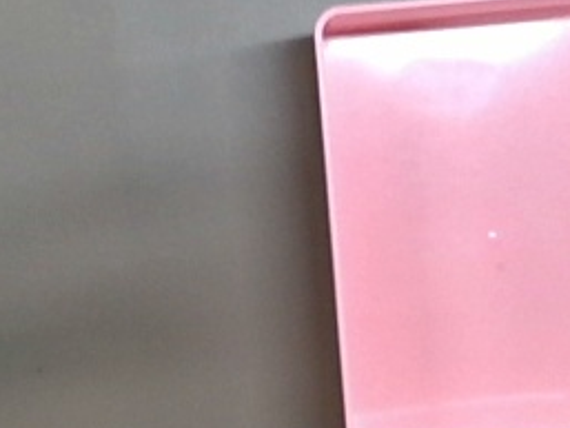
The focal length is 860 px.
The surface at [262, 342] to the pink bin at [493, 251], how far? Roughly 17.3 centimeters
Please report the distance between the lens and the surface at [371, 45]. Roughly 58.5 centimeters
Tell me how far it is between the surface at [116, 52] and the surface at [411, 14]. Roughly 20.0 centimeters
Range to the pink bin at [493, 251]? Roughly 61.4 centimeters
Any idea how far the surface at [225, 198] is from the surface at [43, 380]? Roughly 18.7 centimeters
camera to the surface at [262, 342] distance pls Roughly 61.6 centimeters
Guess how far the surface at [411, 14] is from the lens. Roughly 51.9 centimeters
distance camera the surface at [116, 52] Roughly 57.8 centimeters
